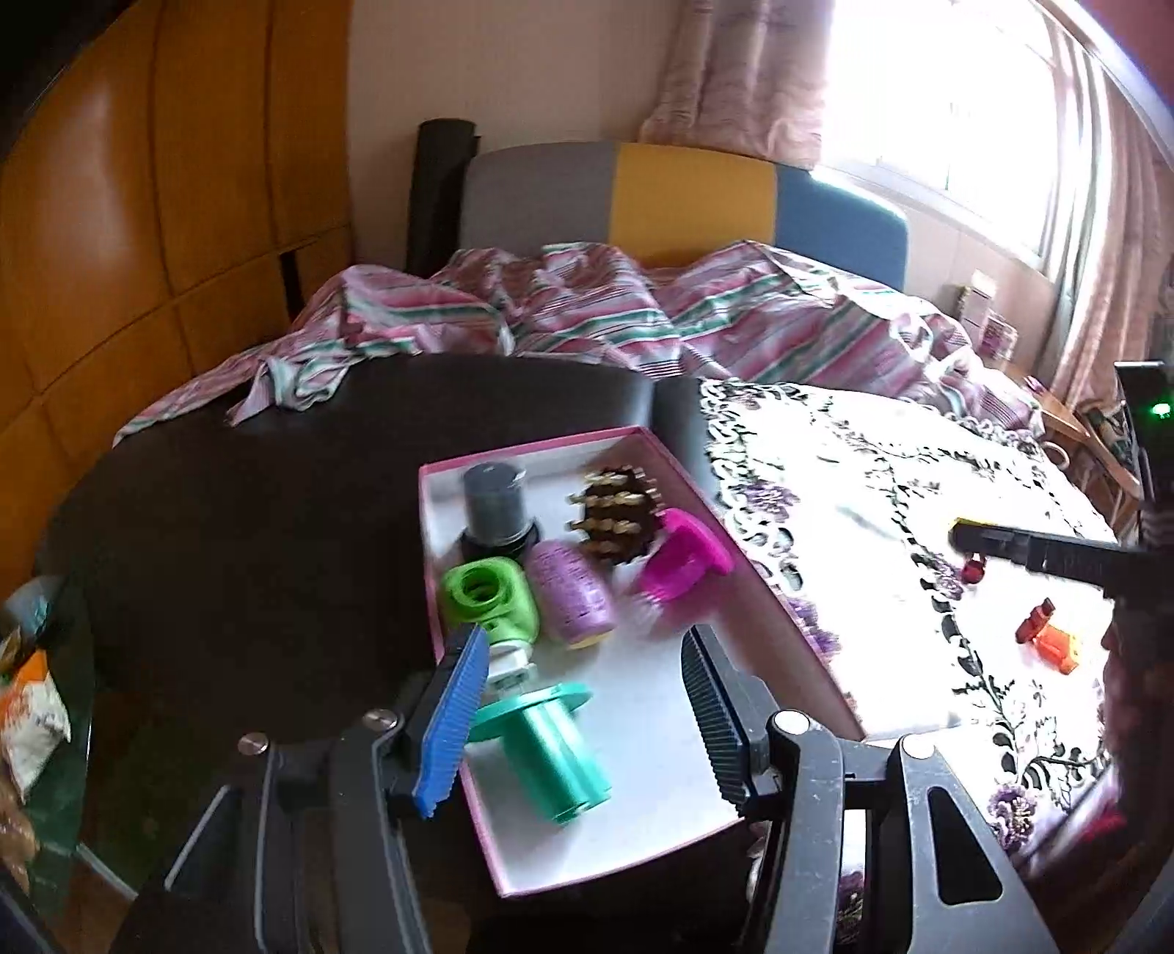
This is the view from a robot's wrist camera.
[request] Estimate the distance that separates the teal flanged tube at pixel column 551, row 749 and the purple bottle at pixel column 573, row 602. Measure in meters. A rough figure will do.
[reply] The estimated distance from the purple bottle at pixel column 573, row 602 to the teal flanged tube at pixel column 551, row 749 is 0.09 meters.
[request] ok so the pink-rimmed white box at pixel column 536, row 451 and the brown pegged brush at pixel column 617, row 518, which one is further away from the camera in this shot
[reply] Comparing the pink-rimmed white box at pixel column 536, row 451 with the brown pegged brush at pixel column 617, row 518, the object at greater depth is the pink-rimmed white box.
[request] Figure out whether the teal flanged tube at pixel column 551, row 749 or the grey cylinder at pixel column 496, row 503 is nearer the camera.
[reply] Checking the grey cylinder at pixel column 496, row 503 against the teal flanged tube at pixel column 551, row 749, the one with less depth is the teal flanged tube.
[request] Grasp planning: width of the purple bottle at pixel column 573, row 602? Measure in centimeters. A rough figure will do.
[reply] The purple bottle at pixel column 573, row 602 is approximately 4 centimeters in width.
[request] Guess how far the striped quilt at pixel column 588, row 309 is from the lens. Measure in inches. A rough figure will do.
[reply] Along the camera's viewing axis, the striped quilt at pixel column 588, row 309 is 27 inches out.
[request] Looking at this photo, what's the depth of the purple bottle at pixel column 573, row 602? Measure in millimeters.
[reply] The purple bottle at pixel column 573, row 602 appears at a camera distance of 249 millimeters.
